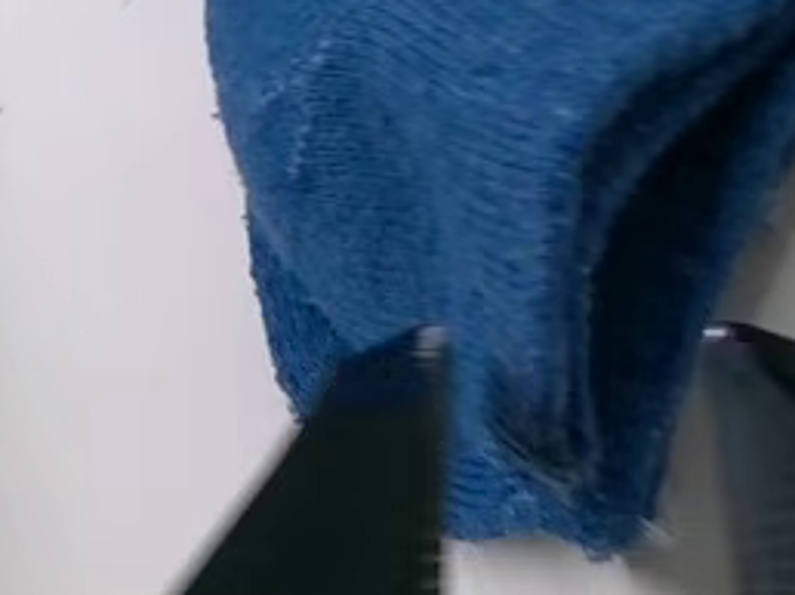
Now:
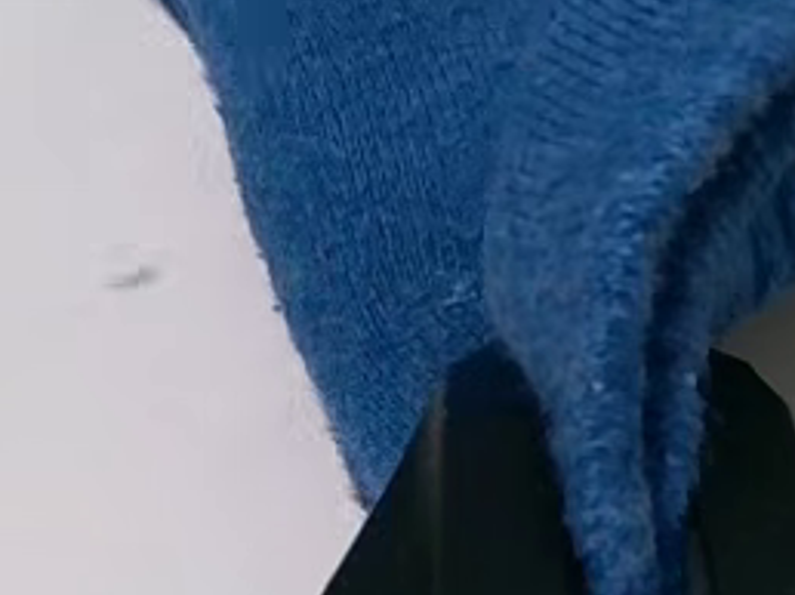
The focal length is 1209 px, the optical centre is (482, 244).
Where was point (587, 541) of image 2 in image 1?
on the gripper
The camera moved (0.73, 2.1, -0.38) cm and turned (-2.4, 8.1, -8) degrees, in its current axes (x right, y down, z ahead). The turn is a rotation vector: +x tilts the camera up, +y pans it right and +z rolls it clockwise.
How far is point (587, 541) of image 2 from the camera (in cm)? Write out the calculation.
Match in image 1: it moves with the camera, so can't triangulate
Depth ≈ 6.6 cm
